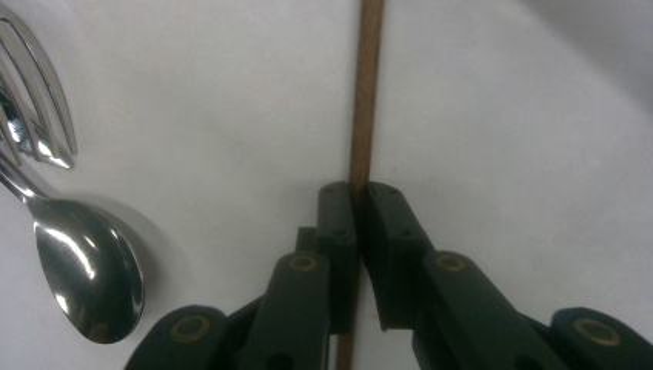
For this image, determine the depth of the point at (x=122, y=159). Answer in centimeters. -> About 11.0 centimeters
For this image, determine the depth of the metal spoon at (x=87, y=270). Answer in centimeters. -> About 10.2 centimeters
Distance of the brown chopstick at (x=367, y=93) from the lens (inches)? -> About 4.0 inches
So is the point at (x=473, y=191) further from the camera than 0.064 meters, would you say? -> Yes
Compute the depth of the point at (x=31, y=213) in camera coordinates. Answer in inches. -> About 4.3 inches
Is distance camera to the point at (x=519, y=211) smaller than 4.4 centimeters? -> No
